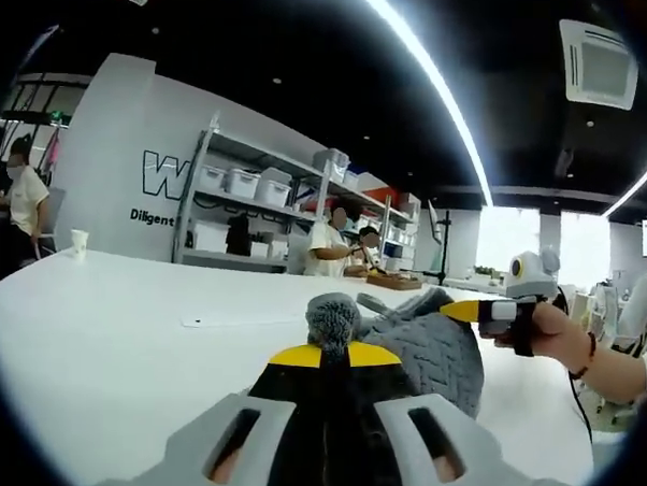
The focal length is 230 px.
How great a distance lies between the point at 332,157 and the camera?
2854 mm

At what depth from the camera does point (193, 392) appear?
0.534 ft

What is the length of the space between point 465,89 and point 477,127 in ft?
2.67

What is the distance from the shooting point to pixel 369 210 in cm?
404.3

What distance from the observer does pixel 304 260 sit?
1.75 metres

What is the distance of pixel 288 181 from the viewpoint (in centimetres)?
240.5

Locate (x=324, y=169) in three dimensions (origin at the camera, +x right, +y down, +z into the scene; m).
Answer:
(0.003, -0.920, 2.744)

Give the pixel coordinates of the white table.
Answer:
(112,339)

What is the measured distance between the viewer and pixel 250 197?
2.10m

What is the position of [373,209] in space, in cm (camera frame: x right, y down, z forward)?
(88.9, -60.4, 396.3)

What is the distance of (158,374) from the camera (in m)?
0.17

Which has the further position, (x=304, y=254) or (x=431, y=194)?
(x=431, y=194)

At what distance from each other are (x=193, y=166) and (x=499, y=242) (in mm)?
5873

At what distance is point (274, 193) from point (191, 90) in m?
1.75

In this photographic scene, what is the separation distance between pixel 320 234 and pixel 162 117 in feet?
7.37

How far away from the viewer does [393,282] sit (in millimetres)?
1261

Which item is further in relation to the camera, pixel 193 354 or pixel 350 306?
pixel 193 354

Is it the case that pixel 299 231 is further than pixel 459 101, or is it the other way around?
pixel 299 231
